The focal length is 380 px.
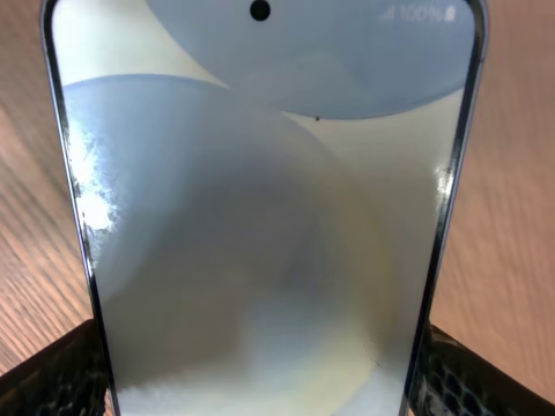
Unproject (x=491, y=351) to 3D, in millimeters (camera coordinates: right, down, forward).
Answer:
(117, 78, 206)

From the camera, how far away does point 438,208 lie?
0.238 feet

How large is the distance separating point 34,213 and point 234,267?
121 mm

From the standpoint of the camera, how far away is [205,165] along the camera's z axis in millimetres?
71

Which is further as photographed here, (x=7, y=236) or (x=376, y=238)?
(x=7, y=236)

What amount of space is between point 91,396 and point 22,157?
10.6 centimetres

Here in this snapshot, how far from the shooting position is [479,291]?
18.9 cm

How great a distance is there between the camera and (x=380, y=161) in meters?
0.07

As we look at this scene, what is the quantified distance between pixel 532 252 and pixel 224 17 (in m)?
0.19

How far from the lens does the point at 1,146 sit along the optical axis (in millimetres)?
142

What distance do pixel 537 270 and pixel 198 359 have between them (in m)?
0.18

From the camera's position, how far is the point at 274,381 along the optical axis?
8.7 centimetres

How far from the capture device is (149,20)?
0.205 ft

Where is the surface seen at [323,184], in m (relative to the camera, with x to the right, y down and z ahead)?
(0.009, -0.005, 0.072)

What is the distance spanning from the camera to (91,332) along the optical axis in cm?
8.4

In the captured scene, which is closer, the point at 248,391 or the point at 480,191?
the point at 248,391

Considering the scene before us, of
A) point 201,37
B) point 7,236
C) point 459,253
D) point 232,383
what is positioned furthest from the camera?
point 459,253

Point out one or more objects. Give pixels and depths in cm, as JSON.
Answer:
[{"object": "phone", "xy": [266, 220], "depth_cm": 7.5}]
